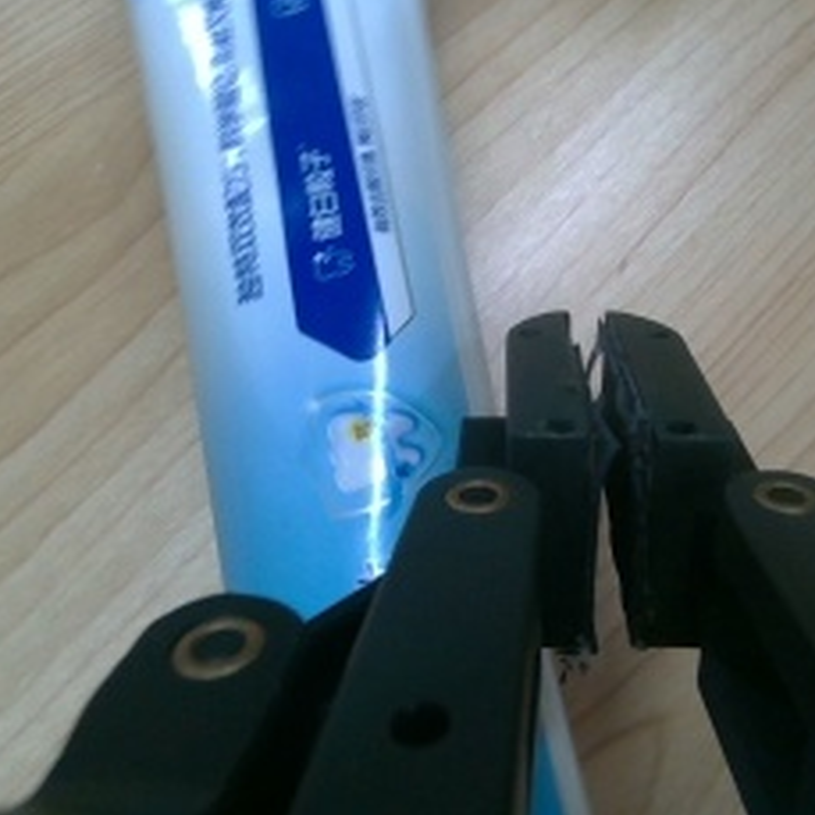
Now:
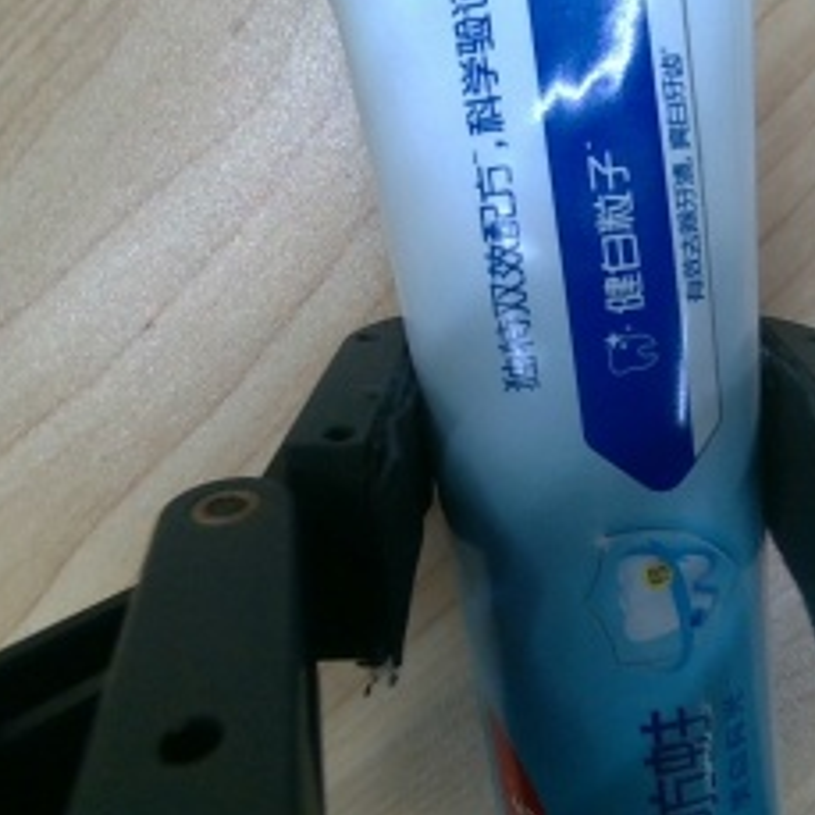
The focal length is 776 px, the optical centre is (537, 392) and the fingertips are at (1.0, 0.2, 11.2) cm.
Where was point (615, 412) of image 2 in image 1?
[324, 310]
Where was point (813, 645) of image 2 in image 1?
[624, 635]
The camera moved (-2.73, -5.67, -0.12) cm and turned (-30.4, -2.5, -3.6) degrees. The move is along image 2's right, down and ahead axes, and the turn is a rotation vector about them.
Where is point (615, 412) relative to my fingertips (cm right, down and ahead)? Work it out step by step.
Match in image 1: (324, 310)
Lens distortion: small
With the camera's turn undone = (324, 310) rotated by (30.4, 2.5, 3.6) degrees = (336, -193)
Parallax in y = -193 − 412 = -605 px
Pixels from centre = -193 − 392 = -585 px
Depth = (focal length × move down − pixels from centre × move ahead) / parallax = (776 × (-5.67) − (-585) × (-0.12)) / (-605) = (-4399.92 − 70.2) / (-605) = -4470.12 / (-605) = 7.4 cm
Right of the camera = (x − centre x) × depth / focal length = (615 − 537) × 7.4 / 776 = 0.7 cm
Down from the camera = (y − centre y) × depth / focal length = (412 − 392) × 7.4 / 776 = 0.2 cm
From the fingertips = (right, down, depth) − fingertips = (0.7, 0.2, 7.4) − (1.0, 0.2, 11.2) = (-0.3, 0.0, -3.8) cm
Is that point where the fingertips would close? maybe
